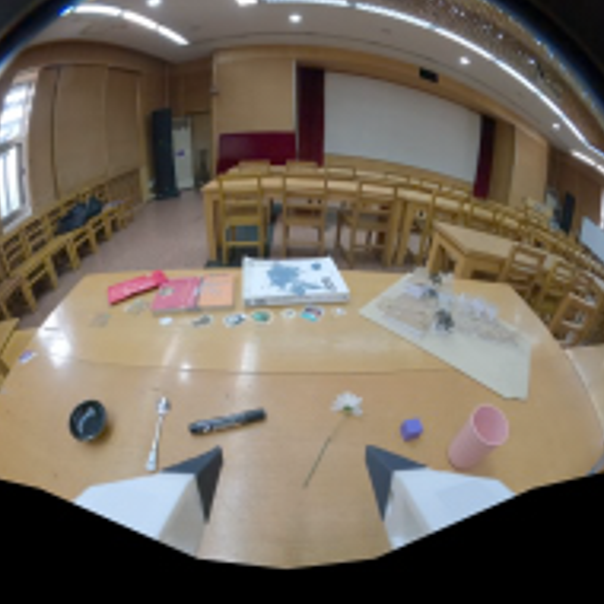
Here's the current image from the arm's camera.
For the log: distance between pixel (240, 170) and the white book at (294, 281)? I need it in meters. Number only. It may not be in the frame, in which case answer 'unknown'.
2.559
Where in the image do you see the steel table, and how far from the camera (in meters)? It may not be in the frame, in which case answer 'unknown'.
unknown
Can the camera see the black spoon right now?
No.
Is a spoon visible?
Yes.
